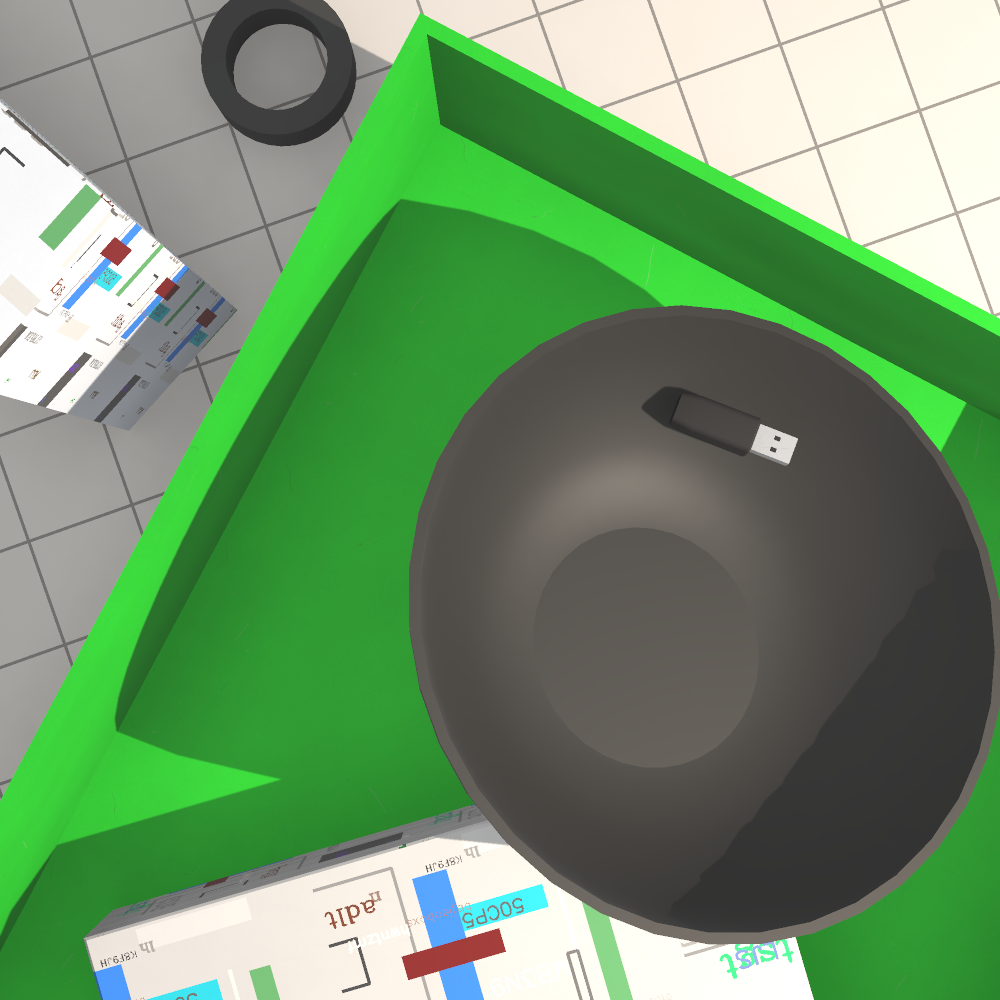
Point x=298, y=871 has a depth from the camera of 60.5 centimeters.
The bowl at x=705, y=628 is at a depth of 60.0 centimeters.
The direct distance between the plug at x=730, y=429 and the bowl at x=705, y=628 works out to 6.2 centimeters.
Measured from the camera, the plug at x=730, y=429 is 58.0 centimeters away.
